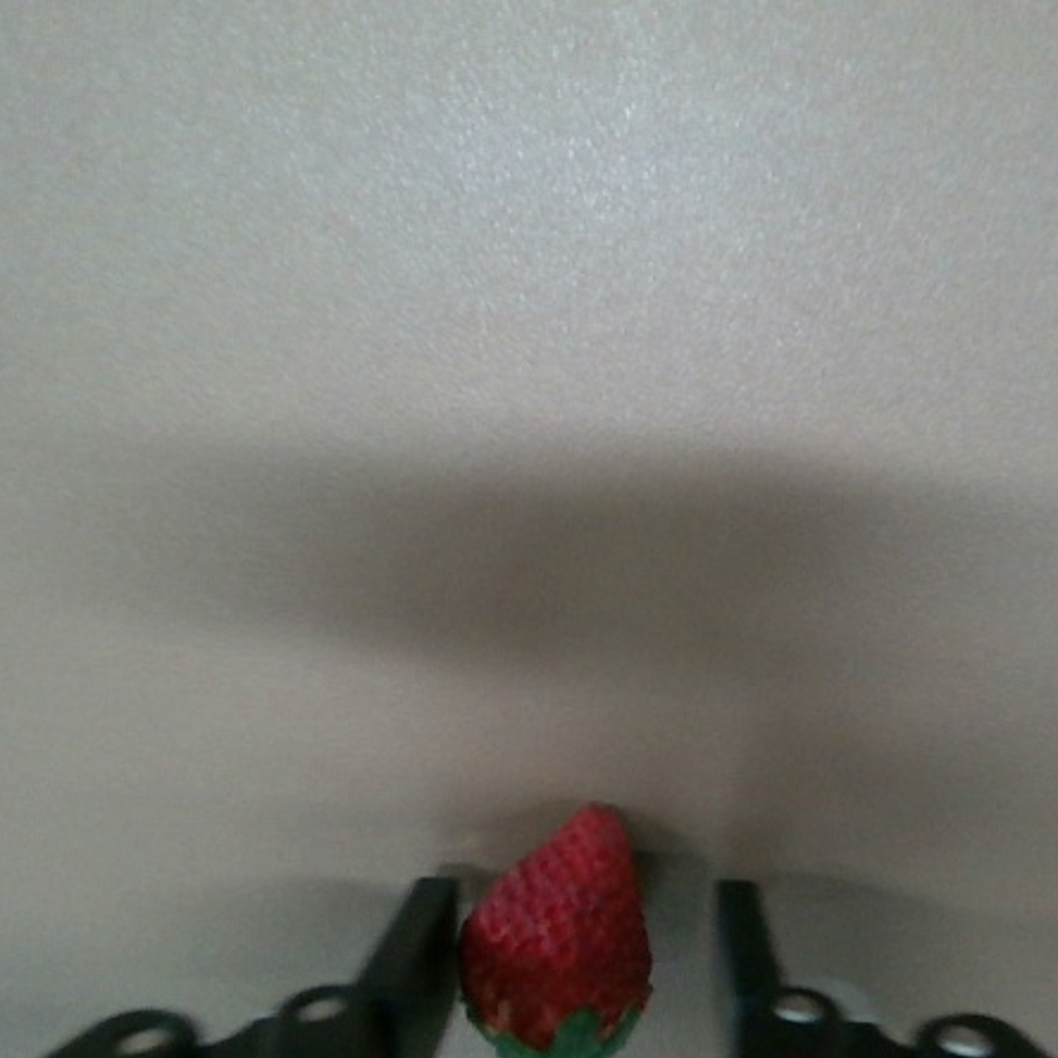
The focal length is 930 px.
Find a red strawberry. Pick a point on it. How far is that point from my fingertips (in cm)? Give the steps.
Where the fingertips would meet: pixel (583, 931), depth: about 16.4 cm
Red strawberry: pixel (551, 942), depth: about 13.0 cm
Forward = object depth - fingertip depth = 13.0 - 16.4 = -3.4 cm
Right of the fingertips: about -0.2 cm
Down from the fingertips: about -1.1 cm
Straight-line distance = sqrt(forward^2 + right^2 + down^2) = sqrt((-3.4)^2 + (-0.2)^2 + (-1.1)^2) = 3.6 cm
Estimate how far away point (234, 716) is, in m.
0.149
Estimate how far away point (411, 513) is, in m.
0.142
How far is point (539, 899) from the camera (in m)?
0.134
